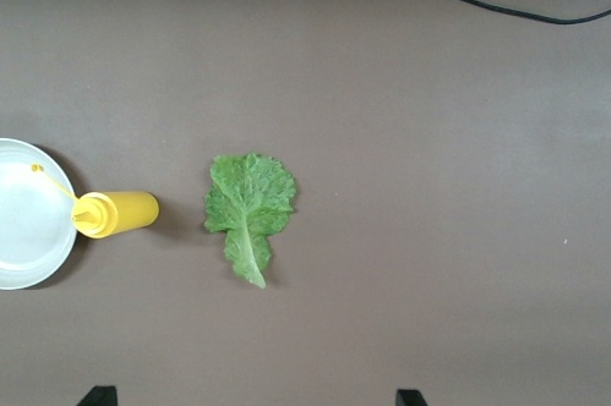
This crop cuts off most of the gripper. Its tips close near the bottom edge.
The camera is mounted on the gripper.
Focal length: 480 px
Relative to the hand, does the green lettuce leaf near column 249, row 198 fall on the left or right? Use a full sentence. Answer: The side of the gripper that the green lettuce leaf near column 249, row 198 is on is the left.
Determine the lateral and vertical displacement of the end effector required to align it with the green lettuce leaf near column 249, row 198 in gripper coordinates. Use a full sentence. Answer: Aligning the claw with the green lettuce leaf near column 249, row 198 in the tool frame takes 3.9 cm to the left and 4.6 cm up.
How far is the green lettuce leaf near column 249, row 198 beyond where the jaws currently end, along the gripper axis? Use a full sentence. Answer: Projected onto the approach axis, the distance from the fingertips to the green lettuce leaf near column 249, row 198 comes to 44.4 cm.
